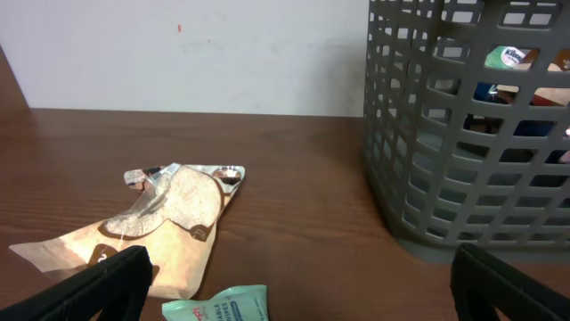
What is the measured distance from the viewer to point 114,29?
532 millimetres

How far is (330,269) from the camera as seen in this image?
29.2 centimetres

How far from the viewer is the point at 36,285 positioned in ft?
0.884

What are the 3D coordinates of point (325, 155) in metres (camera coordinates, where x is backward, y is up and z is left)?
(-0.481, 0.010, -0.064)

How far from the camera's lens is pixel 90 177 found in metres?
0.414

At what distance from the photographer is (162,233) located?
0.301 m

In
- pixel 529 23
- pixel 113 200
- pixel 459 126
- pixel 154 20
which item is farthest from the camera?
pixel 154 20

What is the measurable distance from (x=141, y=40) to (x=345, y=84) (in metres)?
0.400

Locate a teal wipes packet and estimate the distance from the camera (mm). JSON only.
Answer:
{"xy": [218, 308], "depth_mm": 222}

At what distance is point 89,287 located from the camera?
72 mm

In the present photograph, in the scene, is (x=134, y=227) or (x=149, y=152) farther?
(x=149, y=152)

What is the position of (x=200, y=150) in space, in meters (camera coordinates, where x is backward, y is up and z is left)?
(-0.487, 0.019, 0.145)

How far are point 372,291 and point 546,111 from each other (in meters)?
0.198

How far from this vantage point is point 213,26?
524mm

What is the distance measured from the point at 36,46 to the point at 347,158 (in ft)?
2.062

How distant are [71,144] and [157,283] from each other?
0.375m

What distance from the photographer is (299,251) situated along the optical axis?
12.25 inches

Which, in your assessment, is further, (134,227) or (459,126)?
(134,227)
